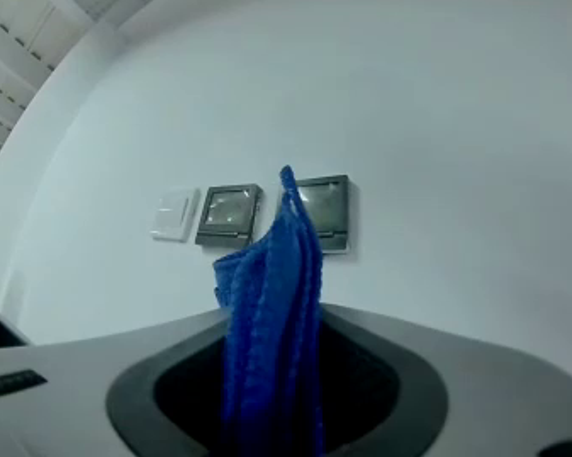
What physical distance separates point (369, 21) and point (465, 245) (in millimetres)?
419

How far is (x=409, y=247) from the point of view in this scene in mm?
218

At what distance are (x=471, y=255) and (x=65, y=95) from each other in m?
1.666

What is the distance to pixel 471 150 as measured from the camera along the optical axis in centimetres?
21.4

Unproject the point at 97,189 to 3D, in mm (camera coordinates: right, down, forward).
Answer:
(-484, -84, 573)

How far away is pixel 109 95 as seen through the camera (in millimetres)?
853

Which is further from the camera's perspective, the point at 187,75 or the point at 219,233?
the point at 187,75

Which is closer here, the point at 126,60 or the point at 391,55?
the point at 391,55

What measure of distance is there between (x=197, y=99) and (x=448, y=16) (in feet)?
1.679

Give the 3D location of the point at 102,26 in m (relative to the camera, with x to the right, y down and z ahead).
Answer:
(-1.093, -1.111, 1.017)

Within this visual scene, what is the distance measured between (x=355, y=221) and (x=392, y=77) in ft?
0.705

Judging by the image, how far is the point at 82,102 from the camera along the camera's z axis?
1.064m

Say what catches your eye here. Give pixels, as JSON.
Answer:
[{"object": "cloth", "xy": [275, 337]}]

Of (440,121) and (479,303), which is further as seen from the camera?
(440,121)

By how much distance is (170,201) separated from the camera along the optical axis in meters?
0.413

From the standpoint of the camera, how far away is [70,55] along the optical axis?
931 mm

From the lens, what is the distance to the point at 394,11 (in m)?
0.335

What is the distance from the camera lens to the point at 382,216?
0.789 feet
